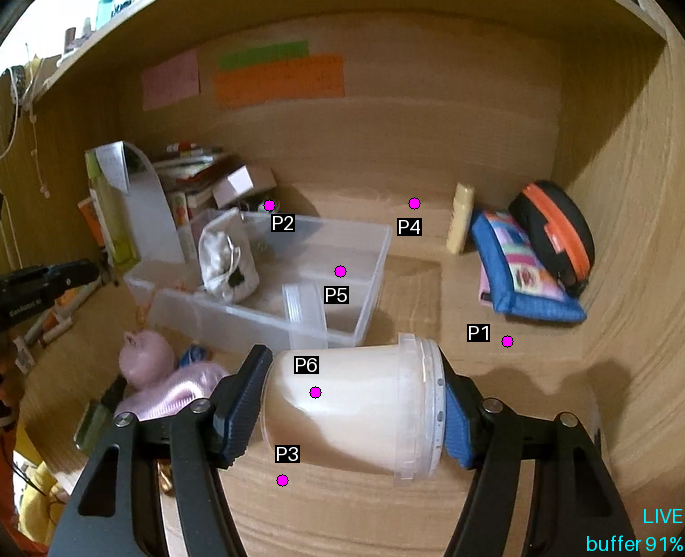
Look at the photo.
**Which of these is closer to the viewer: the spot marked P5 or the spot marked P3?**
spot marked P3

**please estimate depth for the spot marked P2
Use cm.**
38.9

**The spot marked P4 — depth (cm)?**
40.2

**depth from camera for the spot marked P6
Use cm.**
9.1

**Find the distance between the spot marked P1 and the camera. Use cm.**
25.6

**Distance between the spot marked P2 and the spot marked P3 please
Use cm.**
34.7

